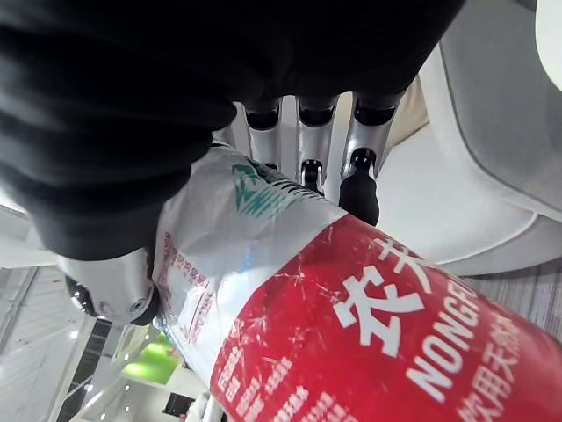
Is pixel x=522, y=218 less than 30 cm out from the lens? No
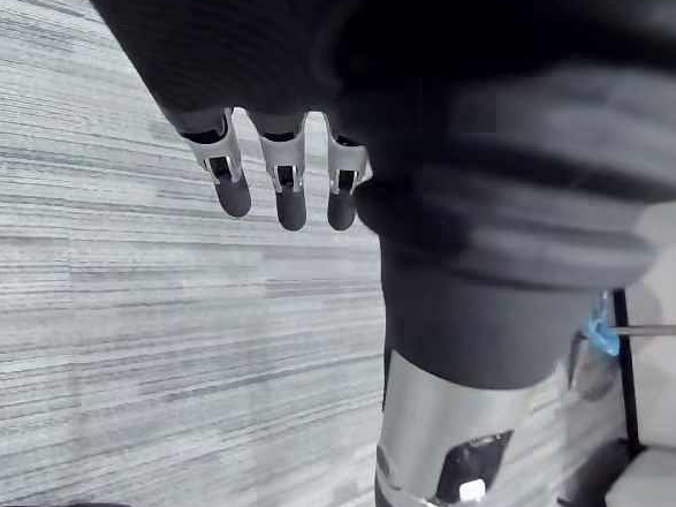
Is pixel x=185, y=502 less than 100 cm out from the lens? Yes
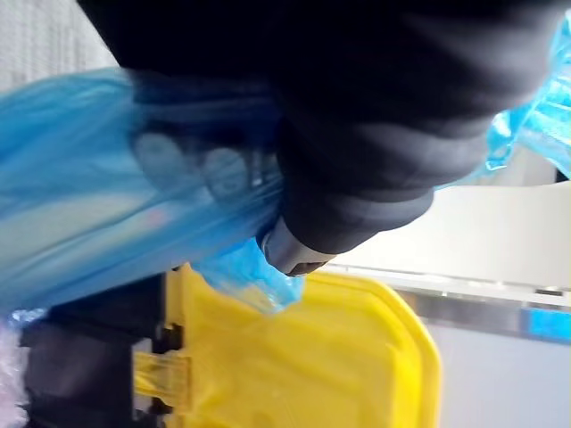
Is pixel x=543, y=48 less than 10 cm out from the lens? Yes
